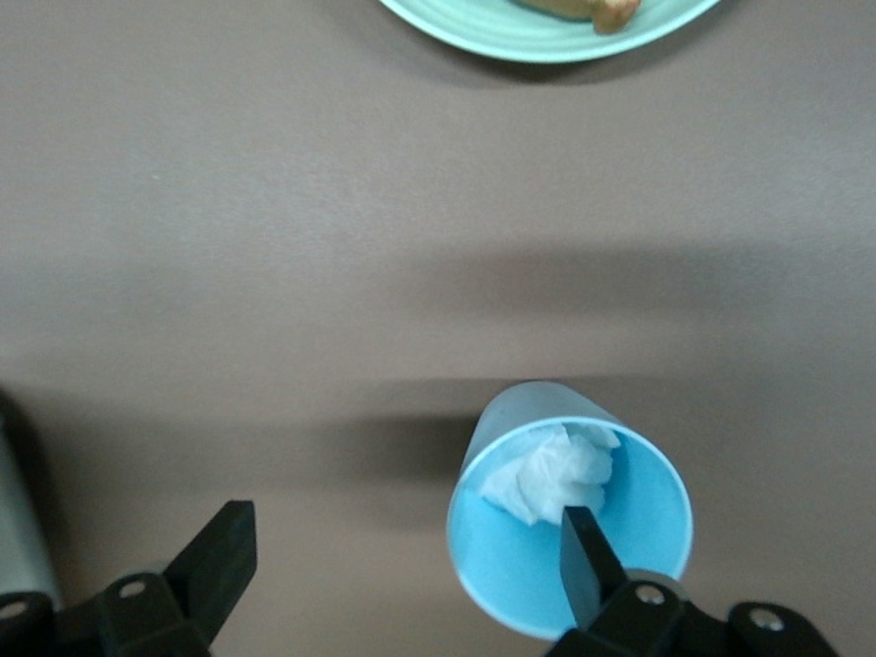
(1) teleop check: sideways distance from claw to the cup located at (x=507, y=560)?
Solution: Right by 3.4 centimetres
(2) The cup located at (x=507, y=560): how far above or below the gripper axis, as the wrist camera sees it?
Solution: Down by 2.2 centimetres
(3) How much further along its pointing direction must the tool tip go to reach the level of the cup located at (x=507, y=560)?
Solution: 2.5 centimetres
